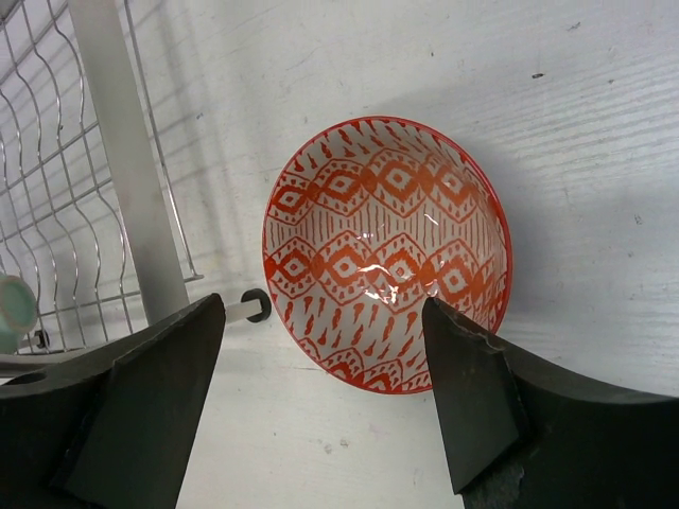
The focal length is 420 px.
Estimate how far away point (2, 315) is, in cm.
33.5
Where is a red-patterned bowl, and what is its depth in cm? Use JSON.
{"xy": [385, 217], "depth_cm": 21.9}
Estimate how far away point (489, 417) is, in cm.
8.5
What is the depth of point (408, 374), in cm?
18.1
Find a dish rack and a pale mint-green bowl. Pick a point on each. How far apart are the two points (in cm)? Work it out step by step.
Dish rack: pixel (67, 170), depth: about 41.6 cm
Pale mint-green bowl: pixel (17, 299), depth: about 35.2 cm
Difference in the image plane: about 12.5 cm
Depth difference = 41.6 - 35.2 = 6.4 cm
Straight-line distance = sqrt(difference in the image plane^2 + depth difference^2) = sqrt(12.5^2 + 6.4^2) = 14.0 cm
